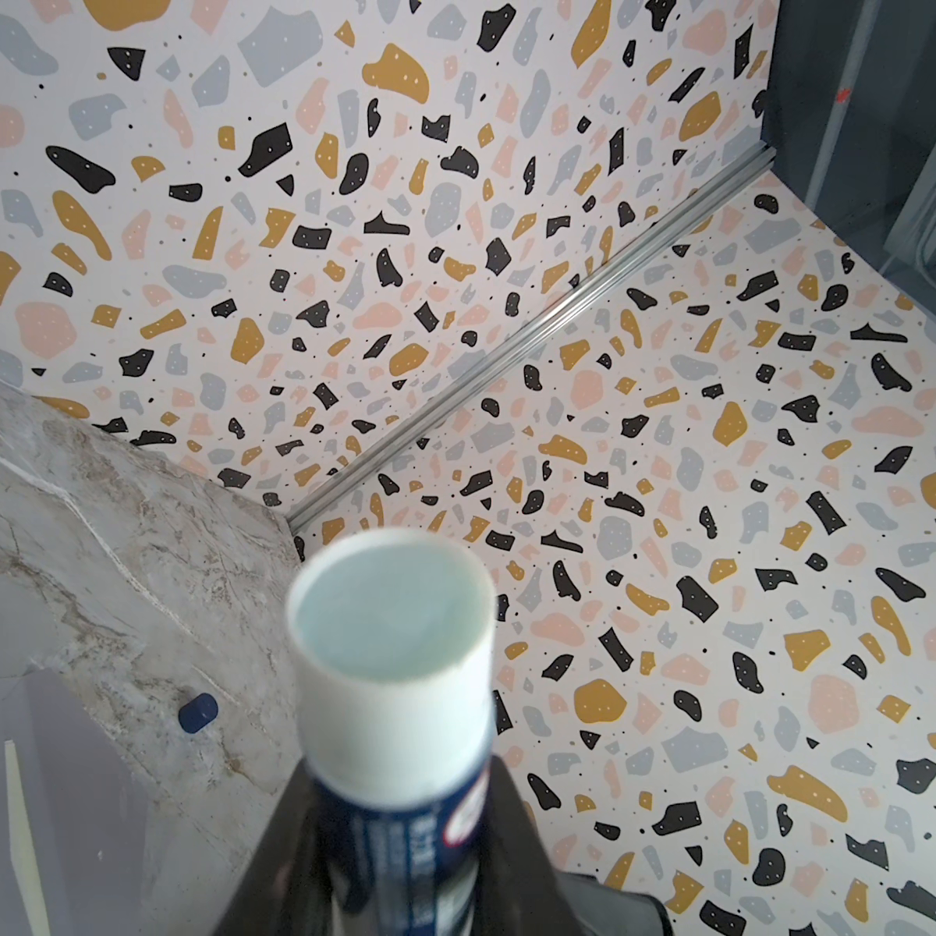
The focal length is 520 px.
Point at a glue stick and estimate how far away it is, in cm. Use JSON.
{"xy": [395, 852], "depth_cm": 6.5}
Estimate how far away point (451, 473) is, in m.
0.886
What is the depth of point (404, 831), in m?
0.063
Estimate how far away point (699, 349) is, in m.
0.788
